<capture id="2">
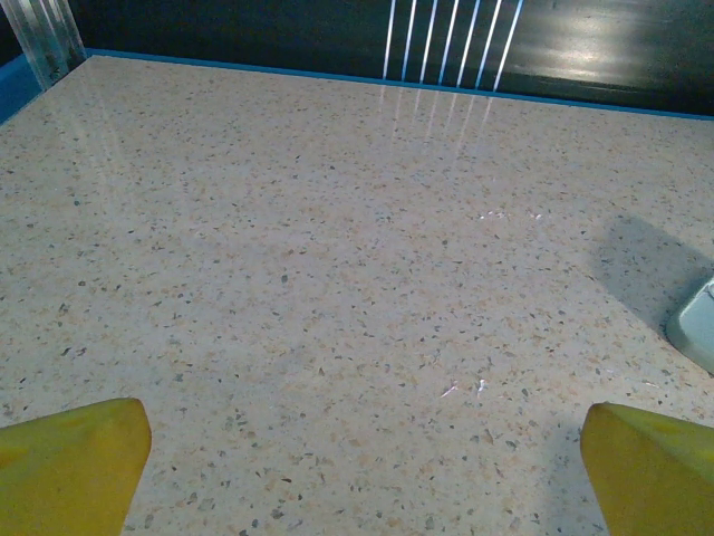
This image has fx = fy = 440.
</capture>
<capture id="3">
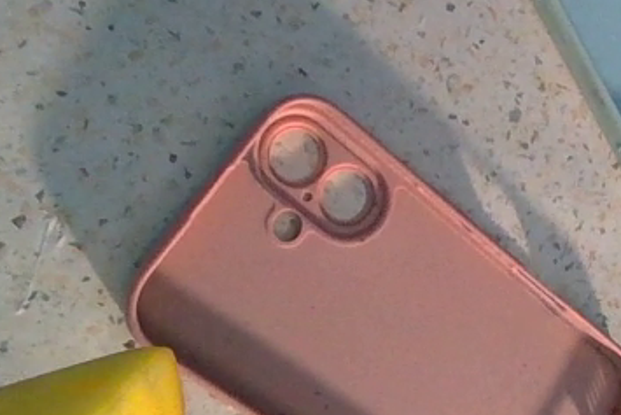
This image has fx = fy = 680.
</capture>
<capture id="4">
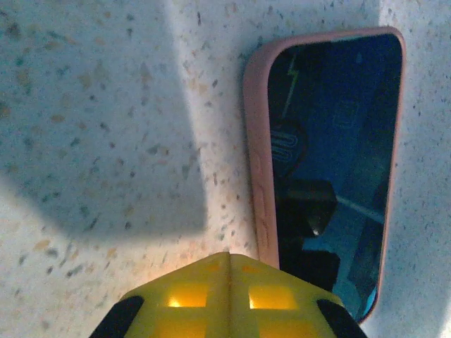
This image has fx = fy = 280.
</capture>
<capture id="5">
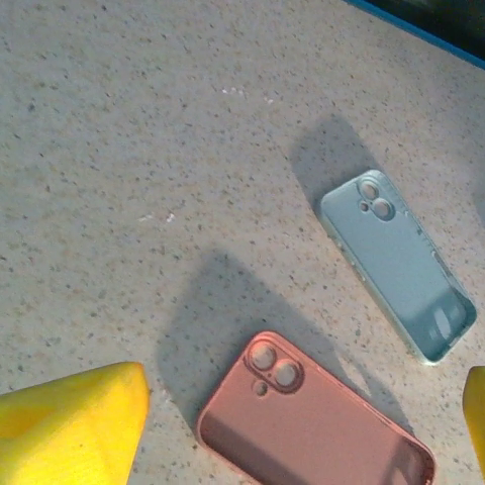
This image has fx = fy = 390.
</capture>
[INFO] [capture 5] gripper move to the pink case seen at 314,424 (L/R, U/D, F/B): 0.7cm to the right, 13.5cm down and 9.5cm forward
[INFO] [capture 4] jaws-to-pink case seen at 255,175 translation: 0.9cm to the right, 2.8cm up and 1.5cm forward
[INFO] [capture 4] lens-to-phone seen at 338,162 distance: 10.7cm
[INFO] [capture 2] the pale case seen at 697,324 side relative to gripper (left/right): Right
